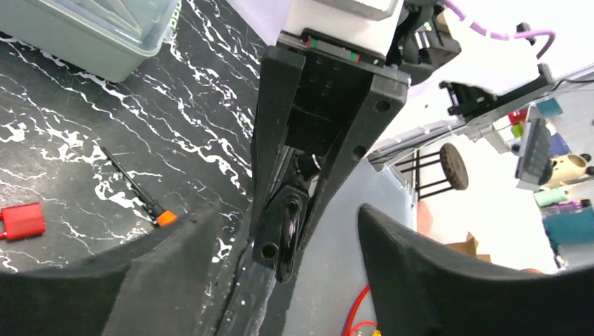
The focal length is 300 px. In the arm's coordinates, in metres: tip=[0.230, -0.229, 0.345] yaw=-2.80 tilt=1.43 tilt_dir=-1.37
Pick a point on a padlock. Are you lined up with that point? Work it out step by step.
Padlock: pixel (288, 222)
Where the gripper would land if lowered straight down: (97, 278)
Error right in the image ≈ 0.025 m
Error up in the image ≈ 0.004 m
Image right, in the arm's axes = (cos(yaw), sin(yaw)) = (cos(-2.80), sin(-2.80)) = (-0.942, -0.335)
Image up, in the arm's axes = (-sin(yaw), cos(yaw)) = (0.335, -0.942)
Move = error right × image right + error up × image up = 0.025 × (-0.942, -0.335) + 0.004 × (0.335, -0.942) = (-0.022, -0.012) m
Goal = tip + move = (0.230, -0.229) + (-0.022, -0.012) = (0.208, -0.241) m
Distance to move = √((-0.022)² + (-0.012)²) = 0.025 m
Lined up (within 0.02 m)? 0.025 ≥ 0.02, so no
